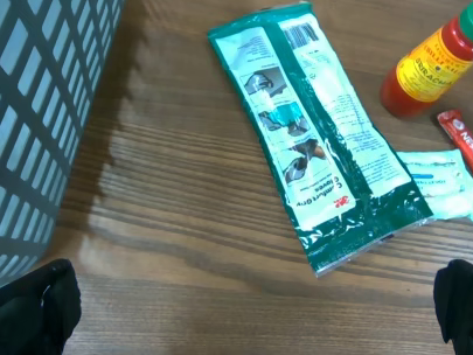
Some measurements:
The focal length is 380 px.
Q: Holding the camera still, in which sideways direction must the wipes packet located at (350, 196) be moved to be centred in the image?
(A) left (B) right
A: (A) left
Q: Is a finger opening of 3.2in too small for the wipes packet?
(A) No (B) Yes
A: (B) Yes
